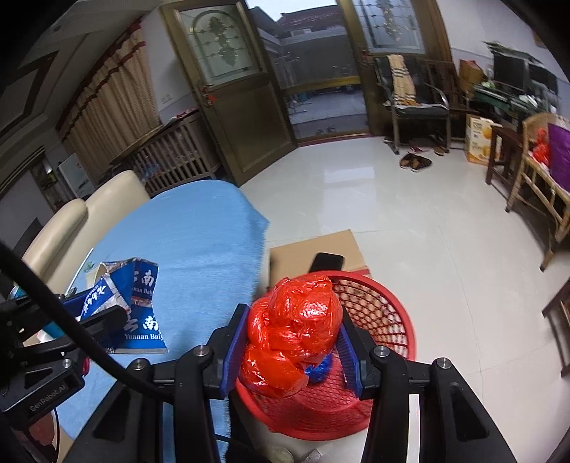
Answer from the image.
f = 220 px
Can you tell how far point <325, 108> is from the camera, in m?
2.249 m
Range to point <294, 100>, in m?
2.199 m
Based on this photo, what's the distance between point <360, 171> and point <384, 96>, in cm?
103.0 cm
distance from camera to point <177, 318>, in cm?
29.1 cm
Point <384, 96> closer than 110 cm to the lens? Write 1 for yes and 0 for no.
0
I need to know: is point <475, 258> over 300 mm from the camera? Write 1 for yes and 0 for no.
1
